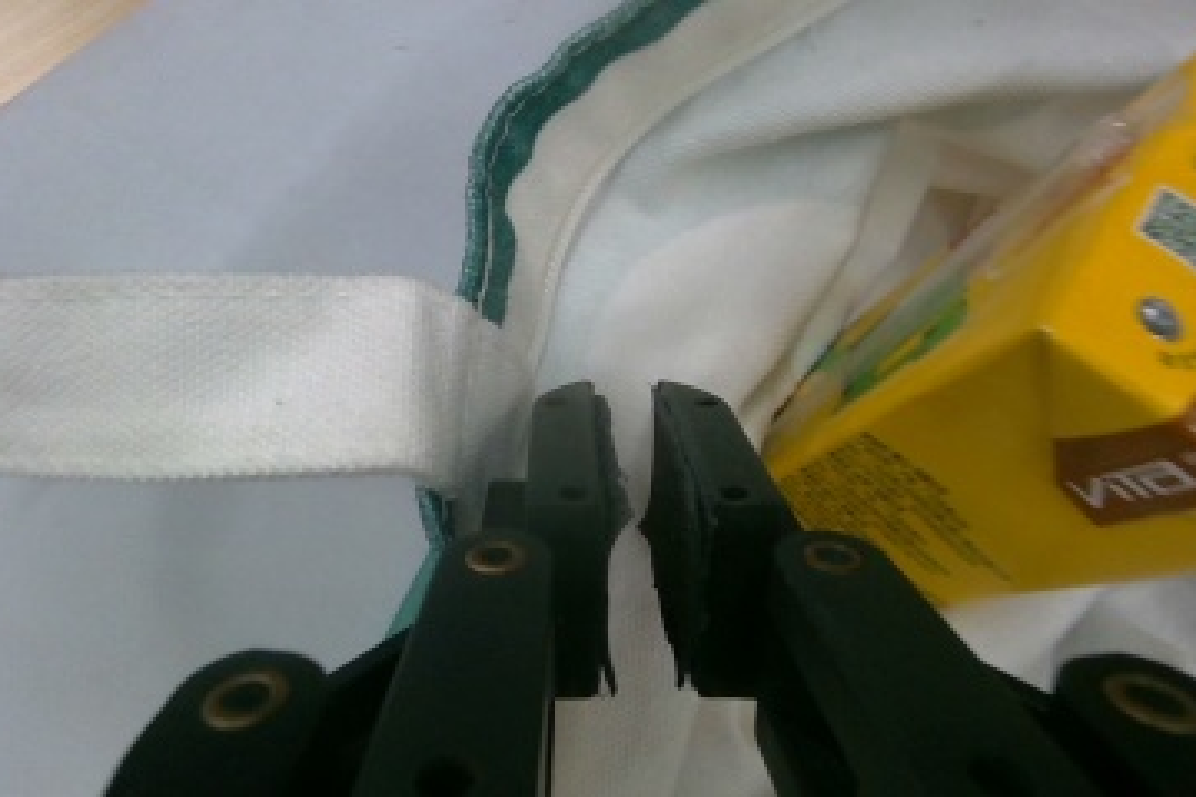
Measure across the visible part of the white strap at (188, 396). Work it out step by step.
True size ≈ 1.8 cm
Endpoints: (185, 477), (193, 278)
Size in the image = √((193 - 185)² + (477 - 278)²) = 199 px
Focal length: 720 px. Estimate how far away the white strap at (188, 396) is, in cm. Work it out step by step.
Depth = focal length · true size / size in the image = 720 · 1.8 / 199 = 6.5 cm
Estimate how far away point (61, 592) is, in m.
0.16
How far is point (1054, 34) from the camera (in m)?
0.12
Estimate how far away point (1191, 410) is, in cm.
8.0
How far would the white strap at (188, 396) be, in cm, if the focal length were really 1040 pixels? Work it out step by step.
Depth = focal length · true size / size in the image = 1040 · 1.8 / 199 = 9.4 cm
